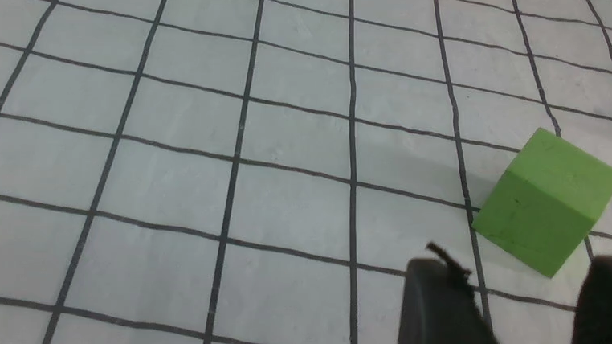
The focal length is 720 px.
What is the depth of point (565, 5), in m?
0.439
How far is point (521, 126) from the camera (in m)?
0.344
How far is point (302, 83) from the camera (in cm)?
33.7
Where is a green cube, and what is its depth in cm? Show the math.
Position in the image: (552, 193)
Edge pixels: (513, 254), (581, 150)
Apparent size = √((581 − 513)² + (254 − 150)²) = 124 px
Real size ≈ 4.7 cm
Depth = focal length × real size ÷ apparent size = 720 × 4.7 ÷ 124 = 27.3 cm
